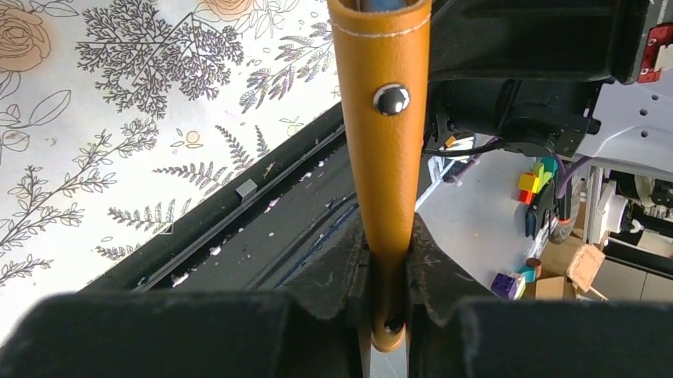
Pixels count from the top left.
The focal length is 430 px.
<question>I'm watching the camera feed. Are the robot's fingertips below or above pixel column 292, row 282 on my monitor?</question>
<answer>above</answer>
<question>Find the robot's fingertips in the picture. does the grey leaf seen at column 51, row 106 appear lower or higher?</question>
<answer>higher</answer>
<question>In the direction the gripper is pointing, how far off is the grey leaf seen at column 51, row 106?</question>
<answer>0.059m</answer>
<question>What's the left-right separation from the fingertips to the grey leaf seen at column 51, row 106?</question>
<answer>0.150m to the left</answer>
